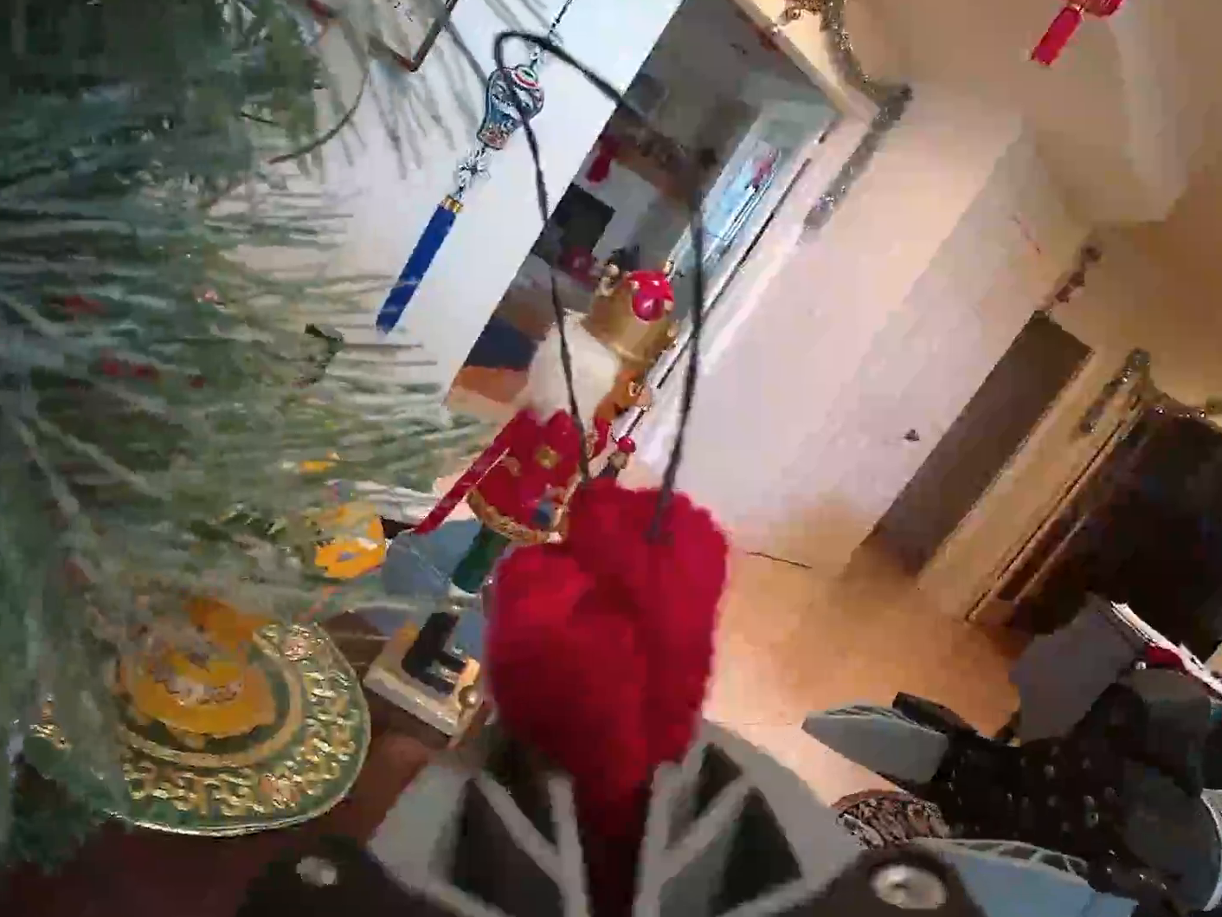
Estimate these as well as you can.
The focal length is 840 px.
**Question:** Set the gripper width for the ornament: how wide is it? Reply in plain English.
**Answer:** It's about 0.029 meters across.

